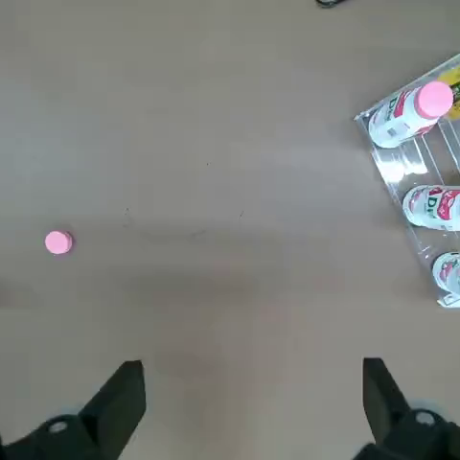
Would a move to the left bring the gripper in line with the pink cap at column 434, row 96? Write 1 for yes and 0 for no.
0
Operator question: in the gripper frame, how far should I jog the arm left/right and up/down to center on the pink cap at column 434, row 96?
right by 0.179m; up by 0.172m
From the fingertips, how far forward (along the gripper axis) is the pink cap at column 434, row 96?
roughly 0.268m
